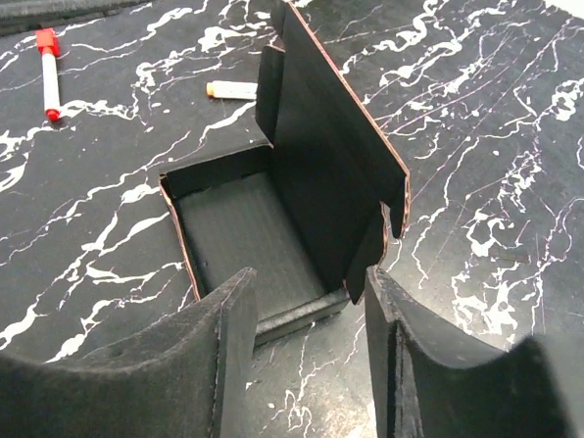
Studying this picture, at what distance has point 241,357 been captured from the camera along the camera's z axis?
124 mm

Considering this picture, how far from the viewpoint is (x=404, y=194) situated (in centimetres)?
16.7

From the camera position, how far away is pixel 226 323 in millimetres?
106

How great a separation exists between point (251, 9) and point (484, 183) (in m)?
0.30

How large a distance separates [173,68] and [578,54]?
430mm

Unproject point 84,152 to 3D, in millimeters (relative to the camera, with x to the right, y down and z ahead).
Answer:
(-155, -50, 336)

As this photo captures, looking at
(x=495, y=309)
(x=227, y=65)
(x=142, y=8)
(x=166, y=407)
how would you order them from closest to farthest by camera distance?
1. (x=166, y=407)
2. (x=495, y=309)
3. (x=227, y=65)
4. (x=142, y=8)

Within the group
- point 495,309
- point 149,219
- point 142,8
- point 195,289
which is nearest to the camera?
point 195,289

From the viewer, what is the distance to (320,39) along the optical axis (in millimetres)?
430

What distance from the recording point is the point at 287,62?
0.24m

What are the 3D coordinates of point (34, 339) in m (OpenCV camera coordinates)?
(-0.148, 0.070, 0.258)

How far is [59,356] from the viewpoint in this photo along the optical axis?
0.25m

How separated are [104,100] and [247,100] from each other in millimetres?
117

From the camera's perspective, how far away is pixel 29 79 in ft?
1.24

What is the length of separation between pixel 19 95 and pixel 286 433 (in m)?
0.34

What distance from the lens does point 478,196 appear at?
0.33 metres

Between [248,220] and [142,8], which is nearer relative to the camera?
[248,220]

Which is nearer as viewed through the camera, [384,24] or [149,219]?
[149,219]

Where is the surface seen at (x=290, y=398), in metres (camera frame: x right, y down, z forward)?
(0.000, 0.103, 0.242)

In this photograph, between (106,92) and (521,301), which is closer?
(521,301)

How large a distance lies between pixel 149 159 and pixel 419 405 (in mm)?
308

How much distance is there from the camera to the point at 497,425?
0.04 metres

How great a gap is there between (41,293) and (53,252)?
29 mm
